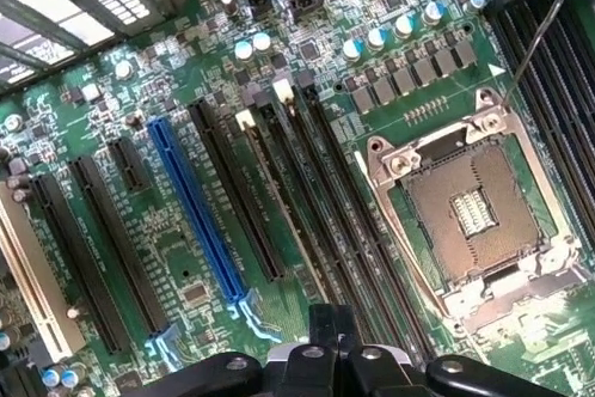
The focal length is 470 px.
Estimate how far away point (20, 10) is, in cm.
16.5
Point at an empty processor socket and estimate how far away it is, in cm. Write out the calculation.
Pixel: (473, 214)
Endpoints: (437, 131), (511, 304)
Size in the image = √((511 − 437)² + (304 − 131)²) = 188 px
Physical size ≈ 8.6 cm
Distance from the camera = focal length × physical size ÷ size in the image = 470 × 8.6 ÷ 188 = 21.5 cm
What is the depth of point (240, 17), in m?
0.221
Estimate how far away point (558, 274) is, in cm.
21.1
